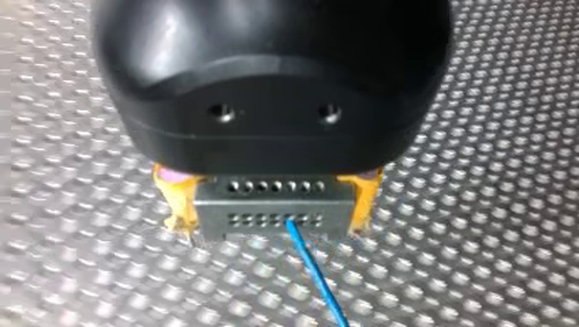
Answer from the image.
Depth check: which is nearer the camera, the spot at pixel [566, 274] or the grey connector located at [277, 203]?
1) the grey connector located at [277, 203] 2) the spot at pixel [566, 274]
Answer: 1) the grey connector located at [277, 203]
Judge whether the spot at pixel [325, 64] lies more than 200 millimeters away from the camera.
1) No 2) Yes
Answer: 1) No
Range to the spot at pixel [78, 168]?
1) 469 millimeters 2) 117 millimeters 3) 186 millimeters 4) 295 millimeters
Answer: 4) 295 millimeters
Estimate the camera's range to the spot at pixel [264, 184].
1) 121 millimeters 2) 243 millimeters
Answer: 1) 121 millimeters
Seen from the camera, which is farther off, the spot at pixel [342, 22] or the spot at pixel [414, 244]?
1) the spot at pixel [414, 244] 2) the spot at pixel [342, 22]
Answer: 1) the spot at pixel [414, 244]
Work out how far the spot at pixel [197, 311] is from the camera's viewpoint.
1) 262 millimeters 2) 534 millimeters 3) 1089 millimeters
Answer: 1) 262 millimeters
